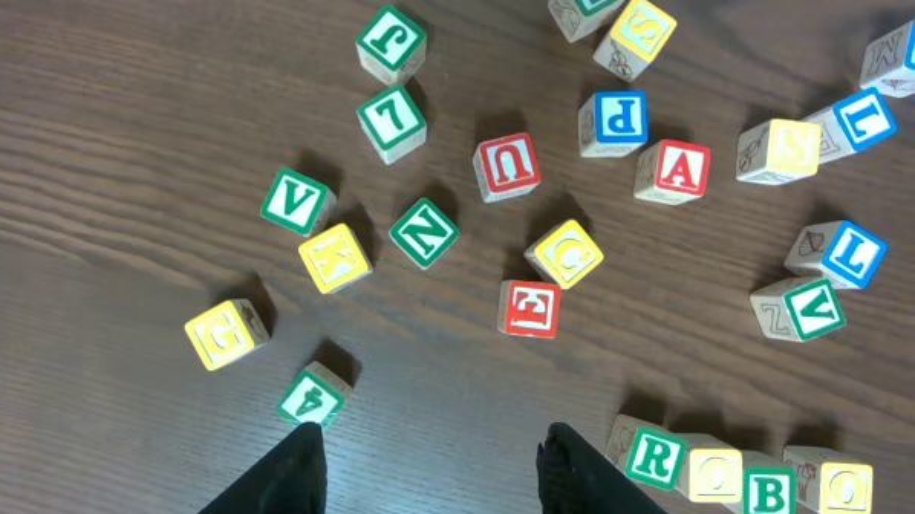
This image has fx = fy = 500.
For the cube seen at <839, 251> and the wooden block seen at <227, 331>, the object farther from the fingertips of the gripper is the cube.
The correct sideways move for the gripper to line up with the red-edged block seen at <528, 299> is to the right.
